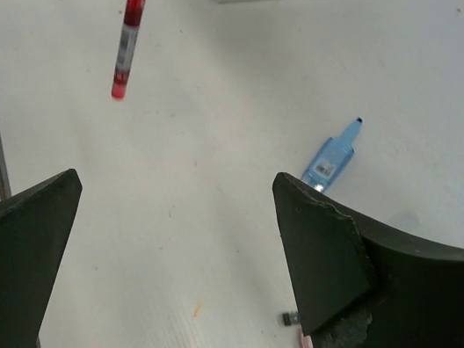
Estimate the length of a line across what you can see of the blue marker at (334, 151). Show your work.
True span ≈ 2.6 cm
Edges: (324, 144), (348, 162)
Span in pixels = √((348 − 324)² + (162 − 144)²) = 30 px
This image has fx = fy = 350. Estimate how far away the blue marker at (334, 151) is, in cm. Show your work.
Depth = focal length × true span ÷ span in pixels = 350 × 2.6 ÷ 30 = 30.3 cm
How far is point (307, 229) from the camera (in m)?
0.110
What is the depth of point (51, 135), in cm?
41.3
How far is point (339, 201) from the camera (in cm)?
30.6
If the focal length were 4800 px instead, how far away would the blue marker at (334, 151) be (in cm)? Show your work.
Depth = focal length × true span ÷ span in pixels = 4800 × 2.6 ÷ 30 = 416.0 cm
